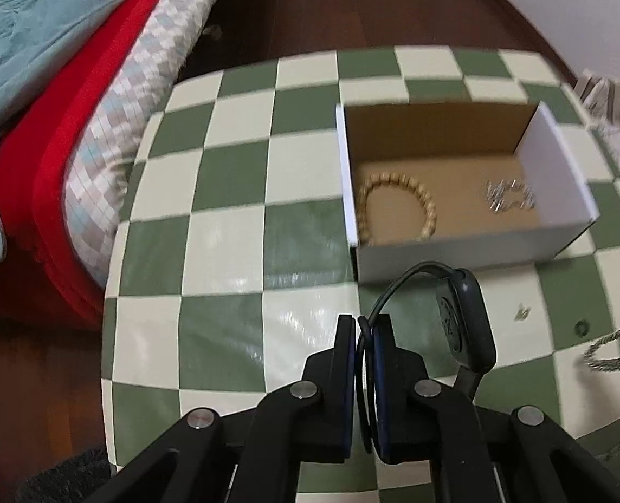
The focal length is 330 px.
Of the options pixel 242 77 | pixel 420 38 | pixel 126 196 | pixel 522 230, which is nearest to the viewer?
pixel 522 230

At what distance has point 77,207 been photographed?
32.5 cm

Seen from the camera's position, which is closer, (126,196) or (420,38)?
(126,196)

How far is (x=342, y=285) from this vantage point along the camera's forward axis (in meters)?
0.256

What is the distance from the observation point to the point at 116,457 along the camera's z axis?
221 mm

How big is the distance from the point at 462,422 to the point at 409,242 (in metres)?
0.139

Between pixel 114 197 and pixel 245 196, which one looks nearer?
pixel 245 196

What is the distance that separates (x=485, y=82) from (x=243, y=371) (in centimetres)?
40.3

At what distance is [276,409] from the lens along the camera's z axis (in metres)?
0.069

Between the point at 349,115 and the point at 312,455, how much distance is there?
23.9 cm

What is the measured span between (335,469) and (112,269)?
10.68 inches

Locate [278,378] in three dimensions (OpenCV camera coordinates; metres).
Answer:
(-0.026, 0.094, 0.235)

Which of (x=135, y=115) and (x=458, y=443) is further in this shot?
(x=135, y=115)

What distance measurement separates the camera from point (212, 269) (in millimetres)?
279

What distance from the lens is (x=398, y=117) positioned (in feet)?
0.805

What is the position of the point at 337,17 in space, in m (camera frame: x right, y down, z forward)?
(0.080, -0.998, 1.162)

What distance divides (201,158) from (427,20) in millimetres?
1295

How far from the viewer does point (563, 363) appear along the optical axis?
7.78 inches

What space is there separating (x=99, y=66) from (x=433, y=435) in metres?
0.616

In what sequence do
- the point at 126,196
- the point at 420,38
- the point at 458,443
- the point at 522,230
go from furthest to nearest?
1. the point at 420,38
2. the point at 126,196
3. the point at 522,230
4. the point at 458,443

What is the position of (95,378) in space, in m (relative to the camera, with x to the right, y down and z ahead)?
(-0.588, 0.340, 0.710)

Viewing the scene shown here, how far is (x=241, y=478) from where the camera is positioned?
0.161ft

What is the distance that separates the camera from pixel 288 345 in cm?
24.4
